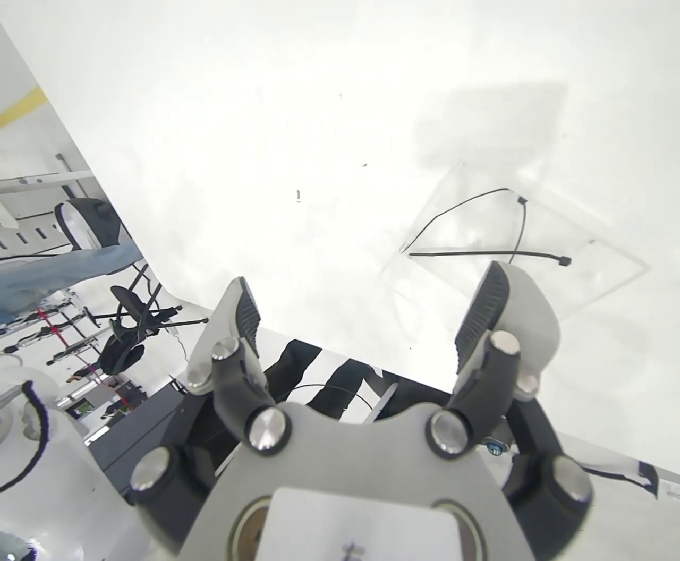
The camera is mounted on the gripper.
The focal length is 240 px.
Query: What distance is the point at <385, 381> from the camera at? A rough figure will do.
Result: 31 inches
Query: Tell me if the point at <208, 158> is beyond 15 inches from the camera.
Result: No
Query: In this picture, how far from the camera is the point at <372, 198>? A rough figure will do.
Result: 7 inches
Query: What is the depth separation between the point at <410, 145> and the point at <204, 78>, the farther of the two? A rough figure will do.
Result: 2 inches
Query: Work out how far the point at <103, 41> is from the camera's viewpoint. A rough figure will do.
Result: 10 inches
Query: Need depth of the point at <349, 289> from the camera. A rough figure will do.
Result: 10 inches
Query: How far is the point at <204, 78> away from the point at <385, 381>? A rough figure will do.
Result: 33 inches
